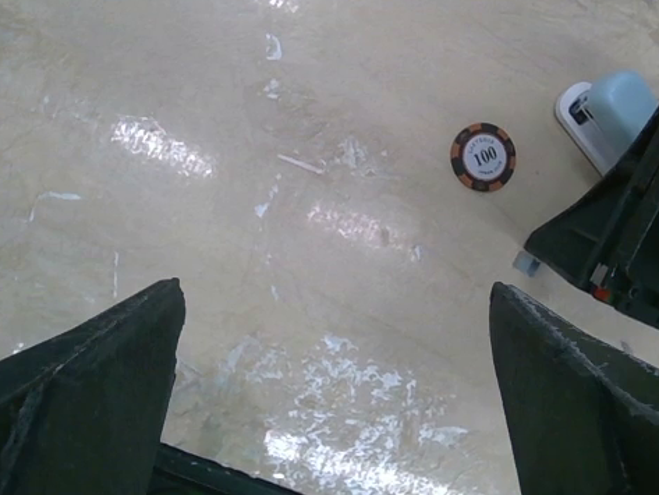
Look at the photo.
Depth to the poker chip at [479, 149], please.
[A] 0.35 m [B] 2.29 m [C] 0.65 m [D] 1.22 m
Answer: A
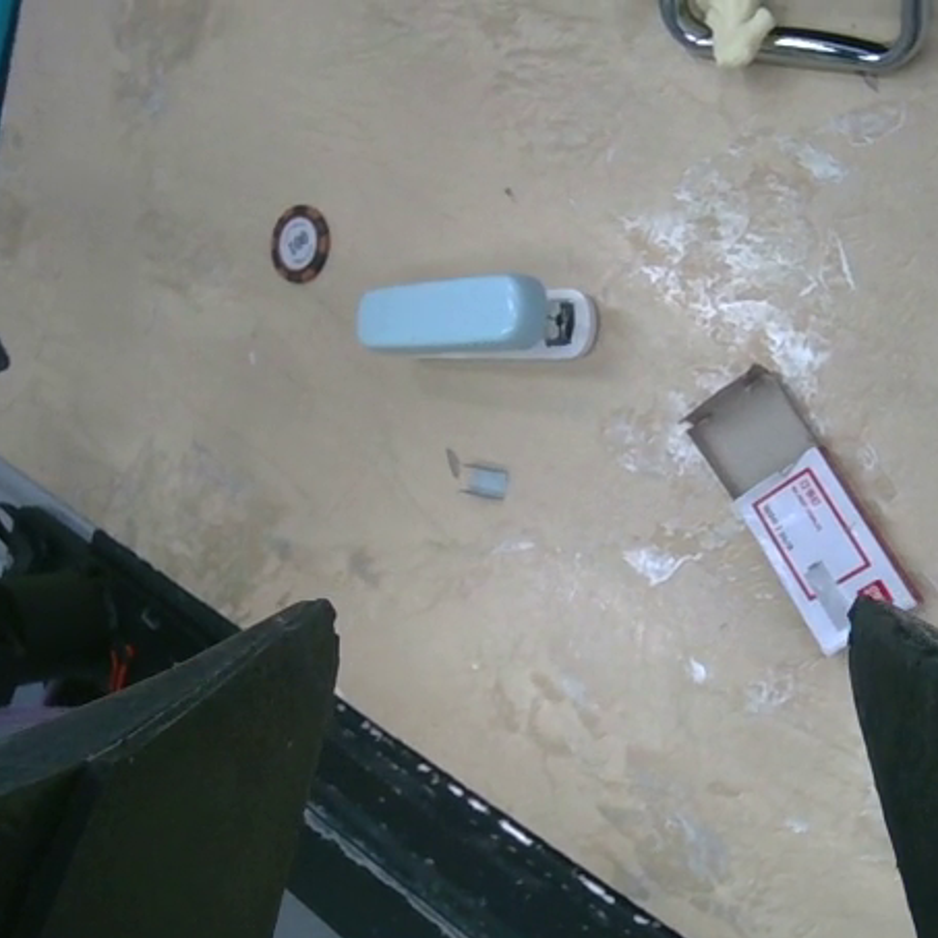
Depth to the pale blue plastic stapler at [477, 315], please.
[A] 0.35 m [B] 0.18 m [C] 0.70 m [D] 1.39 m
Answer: A
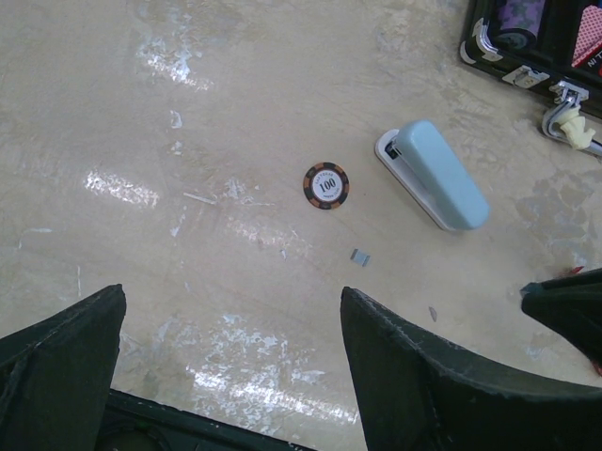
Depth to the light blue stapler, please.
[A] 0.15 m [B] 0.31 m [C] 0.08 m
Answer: B
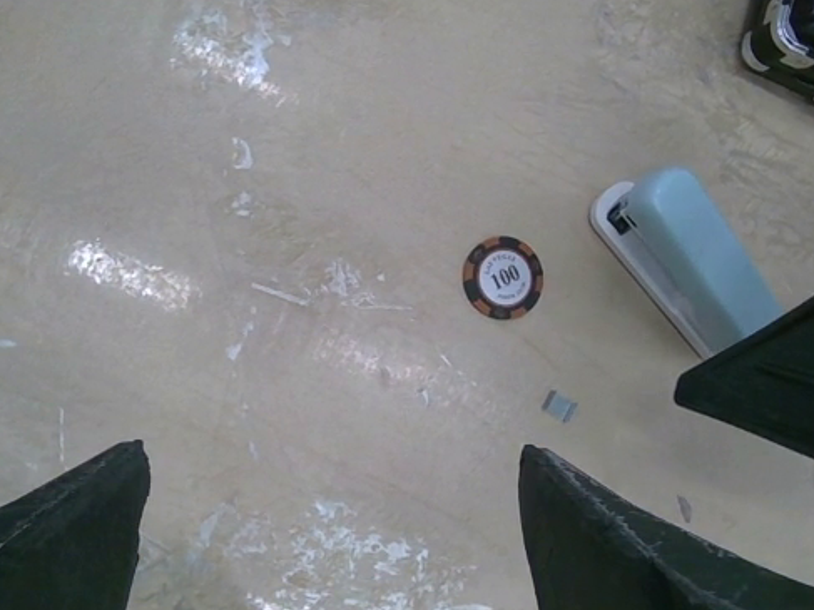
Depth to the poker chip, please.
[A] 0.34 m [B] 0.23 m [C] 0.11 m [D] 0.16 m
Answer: A
